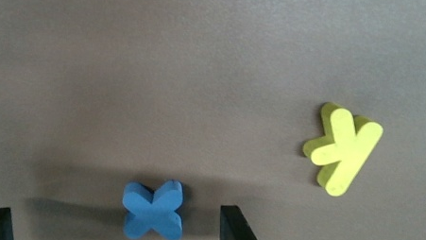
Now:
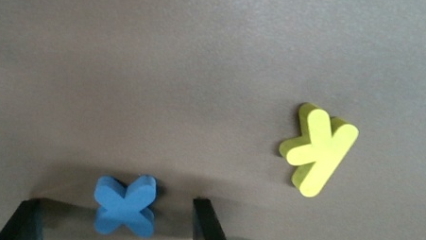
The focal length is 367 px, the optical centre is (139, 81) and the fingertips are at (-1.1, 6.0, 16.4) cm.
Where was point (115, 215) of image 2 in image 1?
[144, 220]
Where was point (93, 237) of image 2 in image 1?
out of view
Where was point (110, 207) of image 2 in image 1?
[138, 212]
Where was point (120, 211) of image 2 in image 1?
[148, 216]
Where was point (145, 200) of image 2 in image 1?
[173, 205]
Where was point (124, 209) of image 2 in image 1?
[152, 214]
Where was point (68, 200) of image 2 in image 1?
[97, 204]
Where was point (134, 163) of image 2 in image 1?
[160, 169]
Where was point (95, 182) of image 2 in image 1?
[123, 189]
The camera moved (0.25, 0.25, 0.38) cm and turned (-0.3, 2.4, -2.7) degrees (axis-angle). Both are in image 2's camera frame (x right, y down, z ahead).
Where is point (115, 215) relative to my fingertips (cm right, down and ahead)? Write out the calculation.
In image 1: (144, 220)
Lens distortion: small
Corrected for the turn = (144, 220) rotated by (0.3, -2.4, 2.7) degrees = (122, 218)
Shift in x = 122 - 115 = 7 px, too small to triangulate
Depth ~ 14.5 cm
Right of the camera = (x - centre x) * depth / focal length = (115 - 139) * 14.5 / 367 = -0.9 cm
Down from the camera = (y - centre y) * depth / focal length = (215 - 81) * 14.5 / 367 = 5.3 cm
From the fingertips = (right, down, depth) - fingertips = (-0.9, 5.3, 14.5) - (-1.1, 6.0, 16.4) = (0.2, -0.7, -1.9) cm
Between the fingers? yes
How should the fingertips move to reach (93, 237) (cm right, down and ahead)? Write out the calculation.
In image 1: out of view, so can't triangulate
Depth ~ 15.7 cm
Right of the camera = (x - centre x) * depth / focal length = (93 - 139) * 15.7 / 367 = -2.0 cm
Down from the camera = (y - centre y) * depth / focal length = (237 - 81) * 15.7 / 367 = 6.7 cm
From the fingertips = (right, down, depth) - fingertips = (-2.0, 6.7, 15.7) - (-1.1, 6.0, 16.4) = (-0.9, 0.7, -0.7) cm
Between the fingers? yes
